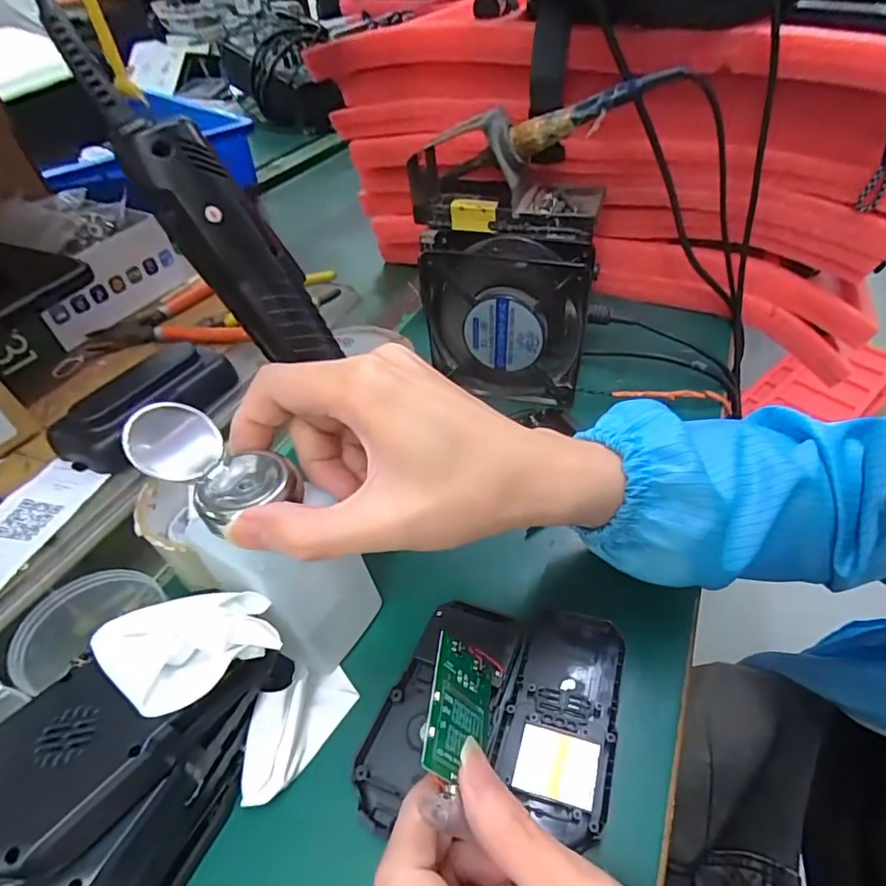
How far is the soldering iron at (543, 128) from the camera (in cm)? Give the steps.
Edges: (426, 157), (693, 72)
Physical span across the view ≈ 22.1 cm
Span in the image = sqrt((693 - 426)^2 + (157 - 72)^2) = 280 px
Focal length ≈ 510 px
Depth = focal length * physical span / span in the image = 510 * 22.1 / 280 = 40.3 cm
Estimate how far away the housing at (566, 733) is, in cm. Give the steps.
Edges: (588, 616), (560, 842)
Physical span across the view ≈ 11.7 cm
Span in the image = sqrt((588 - 560)^2 + (842 - 616)^2) = 228 px
Depth = focal length * physical span / span in the image = 510 * 11.7 / 228 = 26.2 cm
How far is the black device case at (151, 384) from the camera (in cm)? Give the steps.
Edges: (65, 462), (219, 353)
Physical span across the view ≈ 11.6 cm
Span in the image = sqrt((219 - 65)^2 + (462 - 353)^2) = 189 px
Depth = focal length * physical span / span in the image = 510 * 11.6 / 189 = 31.3 cm
